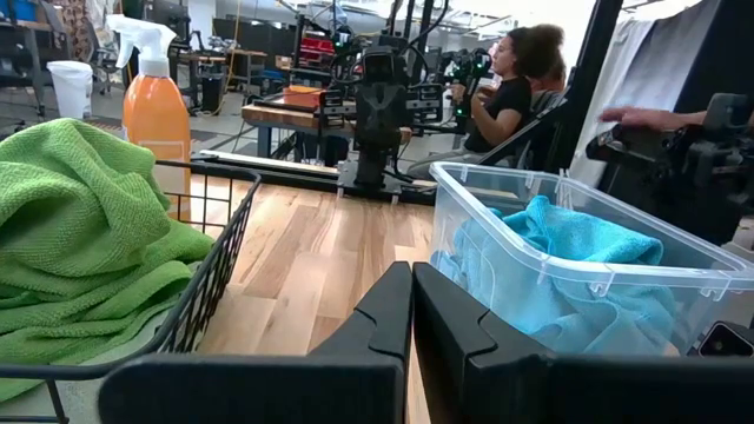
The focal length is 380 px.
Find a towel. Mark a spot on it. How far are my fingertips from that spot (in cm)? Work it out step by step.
Where the fingertips would meet: pixel (414, 281), depth ≈ 11.0 cm
Towel: pixel (98, 252), depth ≈ 22.9 cm
Ahead = object depth − fingertip depth = 22.9 − 11.0 = 11.9 cm
Right of the fingertips ≈ -18.0 cm
Down from the fingertips ≈ 0.4 cm
Distance = √(ahead² + right² + down²) = √(11.9² + (-18.0)² + 0.4²) = 21.6 cm
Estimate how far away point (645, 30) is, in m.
3.109
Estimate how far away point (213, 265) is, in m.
0.305
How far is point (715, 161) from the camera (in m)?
0.643
